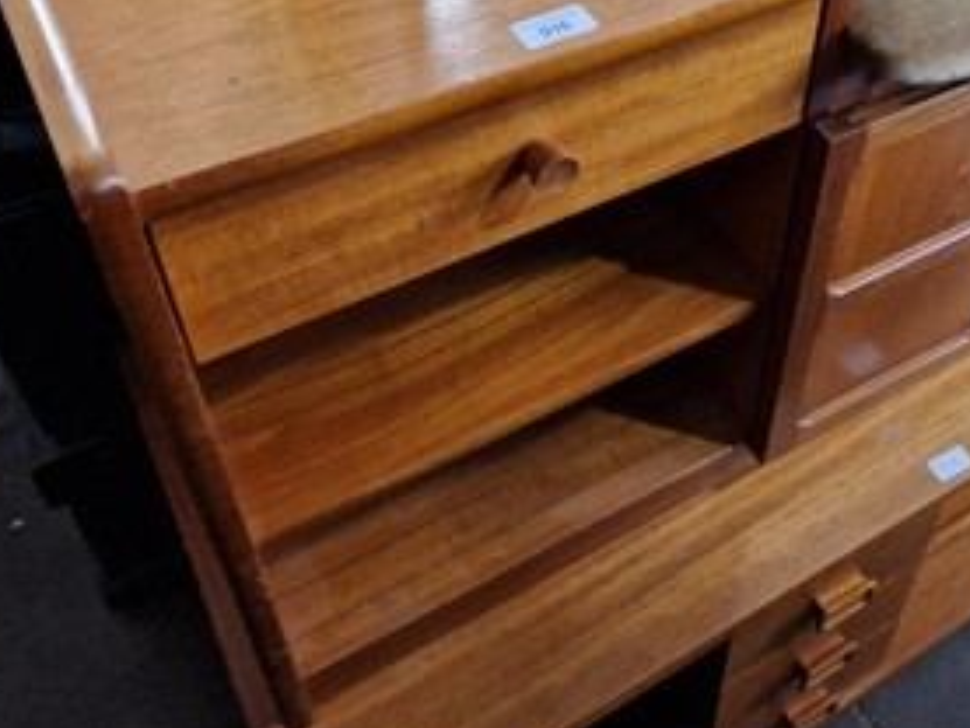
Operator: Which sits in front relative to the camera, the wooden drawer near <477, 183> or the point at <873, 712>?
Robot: The nearer one is the wooden drawer near <477, 183>.
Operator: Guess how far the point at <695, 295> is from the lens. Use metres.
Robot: Its depth is about 1.136 metres.
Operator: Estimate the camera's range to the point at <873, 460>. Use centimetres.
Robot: The camera is 128.8 centimetres from the point at <873, 460>.
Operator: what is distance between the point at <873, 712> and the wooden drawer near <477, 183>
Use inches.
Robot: Looks like 33.9 inches.
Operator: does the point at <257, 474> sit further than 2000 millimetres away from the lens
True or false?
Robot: False.
